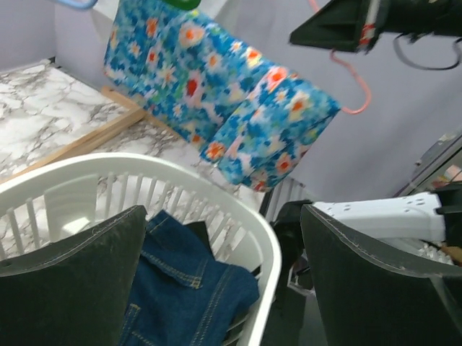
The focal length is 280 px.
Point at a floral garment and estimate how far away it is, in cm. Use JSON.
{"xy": [253, 117], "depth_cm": 37.0}
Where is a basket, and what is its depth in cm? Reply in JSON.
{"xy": [58, 200], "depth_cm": 37.8}
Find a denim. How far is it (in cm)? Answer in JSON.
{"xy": [186, 298], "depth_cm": 30.1}
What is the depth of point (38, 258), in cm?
8.1
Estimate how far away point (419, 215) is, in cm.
39.8
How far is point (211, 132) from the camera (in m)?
0.438
